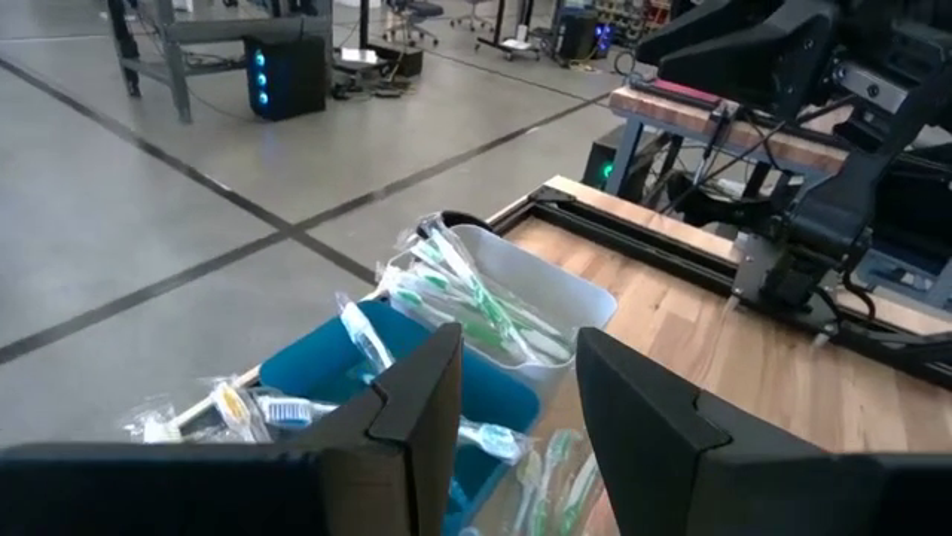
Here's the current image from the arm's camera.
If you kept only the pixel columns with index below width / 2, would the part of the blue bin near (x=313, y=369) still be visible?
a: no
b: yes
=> b
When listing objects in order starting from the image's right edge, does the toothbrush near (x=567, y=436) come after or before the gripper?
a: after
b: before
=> b
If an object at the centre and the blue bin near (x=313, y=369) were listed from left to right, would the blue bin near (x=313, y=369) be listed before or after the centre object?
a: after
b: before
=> b
